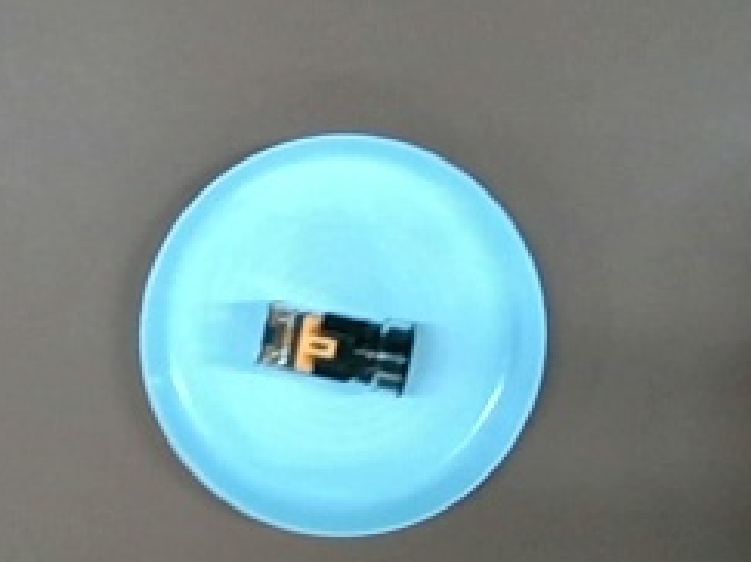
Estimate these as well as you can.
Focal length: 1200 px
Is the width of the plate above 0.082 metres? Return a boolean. True
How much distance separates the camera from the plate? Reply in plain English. Somewhere near 0.561 metres.
